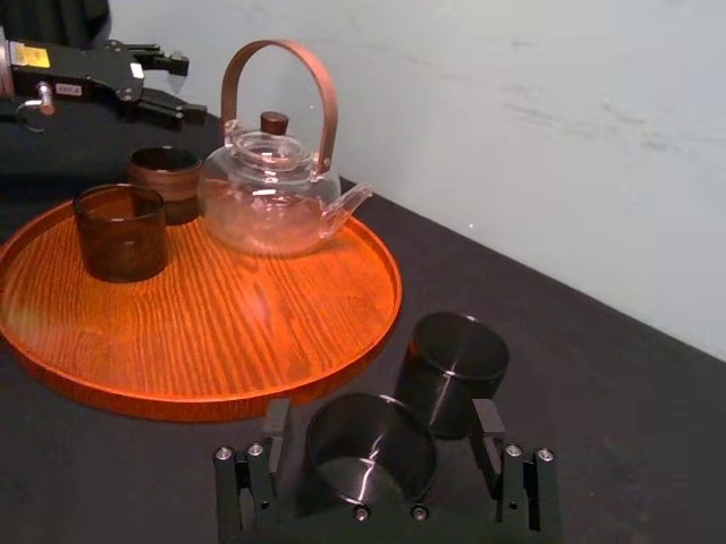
(1) Point (242, 190) — depth? [m] Format: JSON
Solution: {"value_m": 0.407}
(2) Point (456, 115) — depth? [m] Format: JSON
Solution: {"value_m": 0.530}
(3) Point (435, 445) — depth? [m] Format: JSON
Solution: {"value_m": 0.227}
(4) Point (92, 82) — depth? [m] Format: JSON
Solution: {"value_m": 0.380}
(5) Point (381, 291) — depth? [m] Format: JSON
Solution: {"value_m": 0.422}
